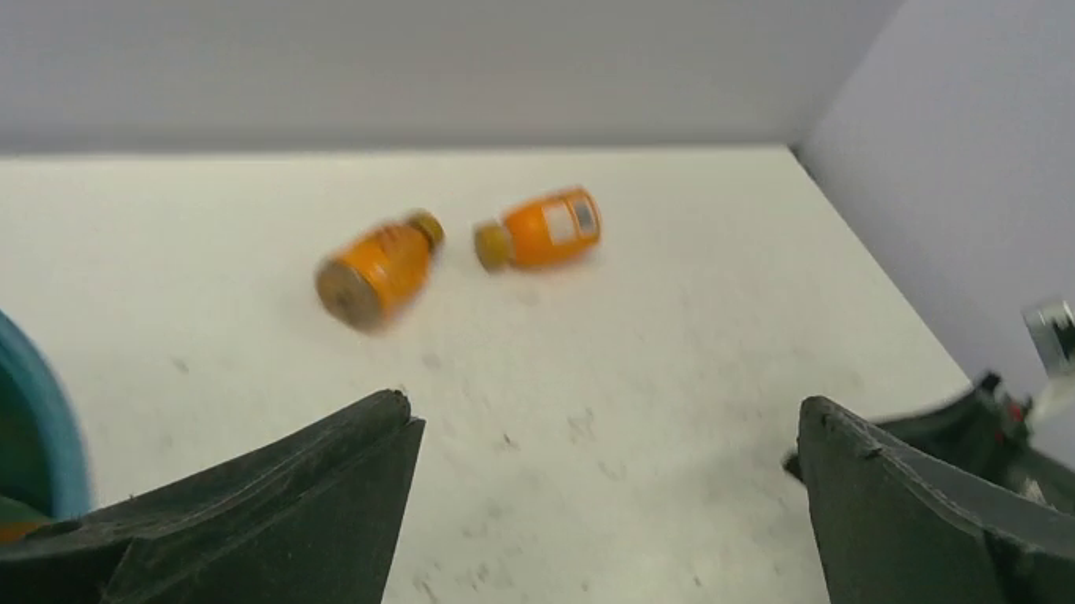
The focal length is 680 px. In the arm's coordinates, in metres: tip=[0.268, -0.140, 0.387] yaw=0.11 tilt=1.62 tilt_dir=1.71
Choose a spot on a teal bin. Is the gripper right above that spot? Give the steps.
Teal bin: pixel (43, 442)
Going straight down, the gripper lands: below the picture
Offset right in the picture ≈ -0.138 m
Offset up in the picture ≈ 0.018 m
Picture right, in the arm's axes = (cos(yaw), sin(yaw)) = (cos(0.11), sin(0.11)) = (0.994, 0.110)
Picture up, in the arm's axes = (-sin(yaw), cos(yaw)) = (-0.110, 0.994)
Move = offset right × picture right + offset up × picture up = -0.138 × (0.994, 0.110) + 0.018 × (-0.110, 0.994) = (-0.139, 0.003) m
Goal = tip + move = (0.268, -0.140) + (-0.139, 0.003) = (0.129, -0.137) m
Length of the move = √((-0.139)² + 0.003²) = 0.139 m
Lined up (within 0.02 m)? 0.139 ≥ 0.02, so no
